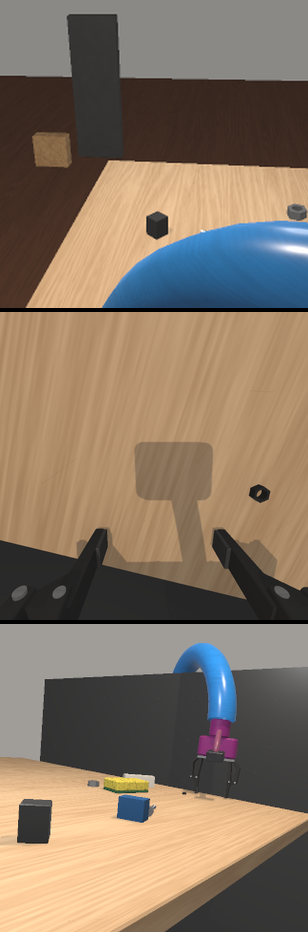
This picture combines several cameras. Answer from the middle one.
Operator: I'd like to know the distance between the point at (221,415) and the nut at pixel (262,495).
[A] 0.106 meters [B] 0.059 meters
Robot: B
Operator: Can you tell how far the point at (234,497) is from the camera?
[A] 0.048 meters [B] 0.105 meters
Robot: B
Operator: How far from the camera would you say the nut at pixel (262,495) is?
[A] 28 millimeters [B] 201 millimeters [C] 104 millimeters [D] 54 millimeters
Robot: C
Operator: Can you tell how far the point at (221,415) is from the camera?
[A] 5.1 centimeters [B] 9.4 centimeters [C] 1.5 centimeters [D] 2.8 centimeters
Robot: B
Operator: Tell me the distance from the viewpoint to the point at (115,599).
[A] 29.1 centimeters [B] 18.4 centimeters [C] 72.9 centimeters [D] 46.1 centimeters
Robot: B
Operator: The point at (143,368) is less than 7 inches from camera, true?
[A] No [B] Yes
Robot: B
